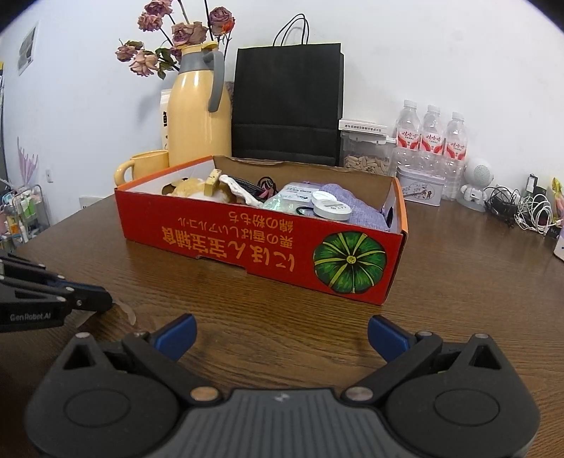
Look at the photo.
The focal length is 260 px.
(1) What is the direct line distance between the surface at (371, 356) and the surface at (380, 223)?
Solution: 16.2 centimeters
(2) how far away is the surface at (142, 122) from the camera in this shot
Solution: 79.6 centimeters
(3) Judging from the image, how far is the surface at (360, 143) from the surface at (75, 176)?
Solution: 131.6 centimeters
(4) Tell me how far it is between the surface at (142, 122) and the surface at (393, 257).
Solution: 93.7 centimeters
